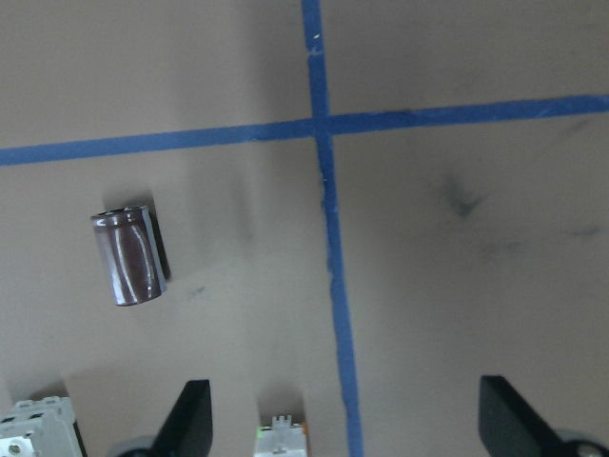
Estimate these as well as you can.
Prompt: From the camera's point of view, which is nearer: pixel (238, 85) or pixel (495, 427)?
Response: Pixel (495, 427)

Prompt: From the camera's point of view, which is nearer: pixel (453, 73) or pixel (431, 421)?
Response: Pixel (453, 73)

Prompt: pixel (293, 121) further than 200 millimetres from cam
Answer yes or no.
Response: Yes

Prompt: How far is pixel (360, 346) from me, looking through this camera? [millimeters]
Response: 273 millimetres

Prompt: Give the depth of pixel (422, 234) relative to the camera. [millimeters]
Response: 260 millimetres

